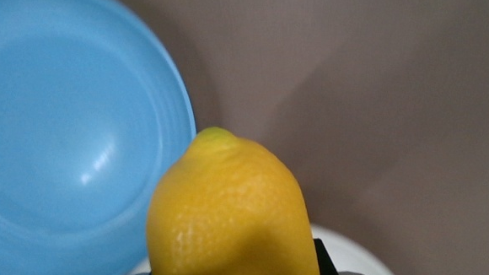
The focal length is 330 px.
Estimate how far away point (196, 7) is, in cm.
21.6
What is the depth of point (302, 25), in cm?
21.9
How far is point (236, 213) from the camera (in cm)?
10.5
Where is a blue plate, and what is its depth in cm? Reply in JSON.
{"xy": [95, 119], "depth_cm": 21.1}
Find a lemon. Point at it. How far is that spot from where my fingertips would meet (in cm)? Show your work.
Where the fingertips would meet: pixel (247, 251), depth ≈ 16.4 cm
Lemon: pixel (232, 254), depth ≈ 10.4 cm
Forward = object depth - fingertip depth = 10.4 - 16.4 = -6.0 cm
Right of the fingertips ≈ -0.1 cm
Down from the fingertips ≈ -2.1 cm
Total distance = √(forward² + right² + down²) = √((-6.0)² + (-0.1)² + (-2.1)²) = 6.4 cm
